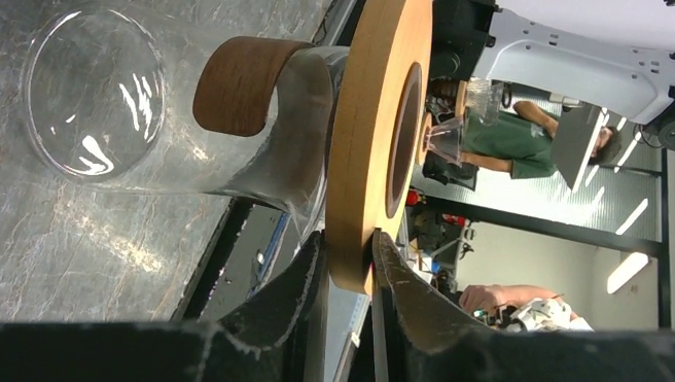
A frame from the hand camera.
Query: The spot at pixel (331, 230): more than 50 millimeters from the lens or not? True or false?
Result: true
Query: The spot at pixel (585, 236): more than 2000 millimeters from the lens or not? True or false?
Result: true
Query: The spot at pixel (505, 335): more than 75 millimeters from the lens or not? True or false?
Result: false
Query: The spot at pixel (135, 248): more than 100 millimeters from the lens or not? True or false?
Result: true
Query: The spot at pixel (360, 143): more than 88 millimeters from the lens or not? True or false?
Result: true
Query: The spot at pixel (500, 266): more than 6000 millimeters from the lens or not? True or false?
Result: false
